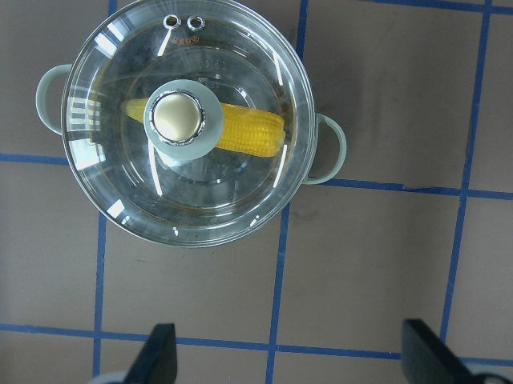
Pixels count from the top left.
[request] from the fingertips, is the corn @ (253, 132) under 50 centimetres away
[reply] yes
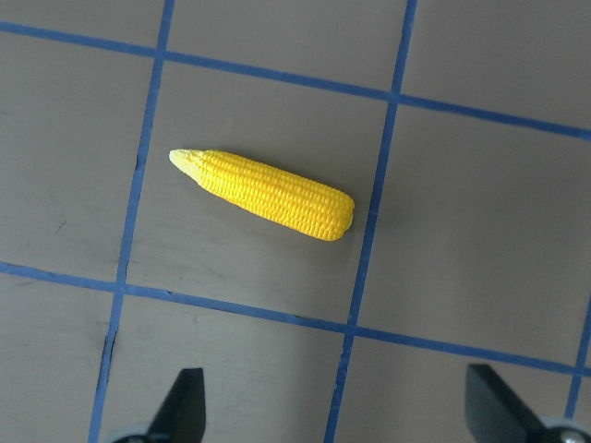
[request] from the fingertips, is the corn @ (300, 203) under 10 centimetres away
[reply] no
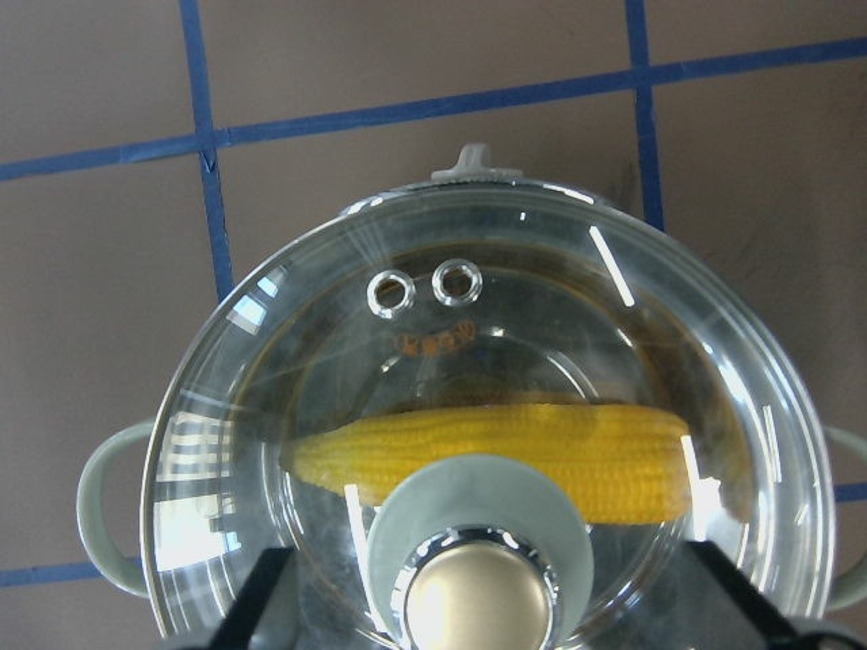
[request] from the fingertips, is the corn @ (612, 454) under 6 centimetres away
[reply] no
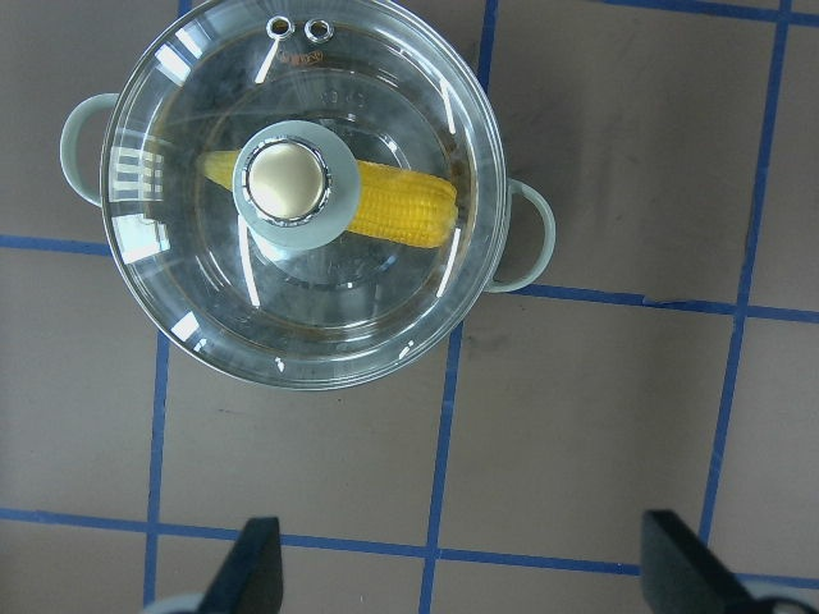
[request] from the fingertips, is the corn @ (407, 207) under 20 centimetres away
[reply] no
